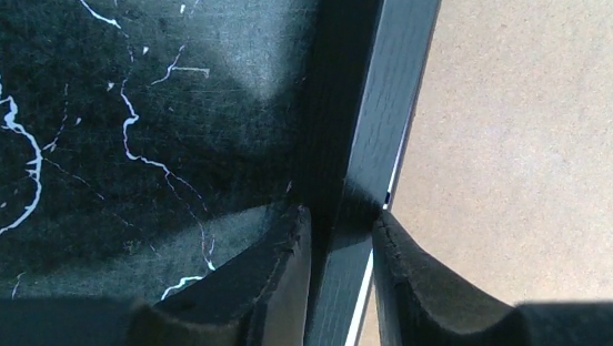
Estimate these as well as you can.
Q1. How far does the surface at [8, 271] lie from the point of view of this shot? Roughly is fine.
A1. 5 inches.

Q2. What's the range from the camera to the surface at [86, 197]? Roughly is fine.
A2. 5 inches.

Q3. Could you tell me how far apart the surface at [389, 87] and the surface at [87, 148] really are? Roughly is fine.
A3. 3 inches.

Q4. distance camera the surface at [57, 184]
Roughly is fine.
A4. 5 inches.

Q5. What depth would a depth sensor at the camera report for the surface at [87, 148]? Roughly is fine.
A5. 5 inches.

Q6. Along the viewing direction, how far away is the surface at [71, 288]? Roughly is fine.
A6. 5 inches.

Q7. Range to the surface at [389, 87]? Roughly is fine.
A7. 5 inches.

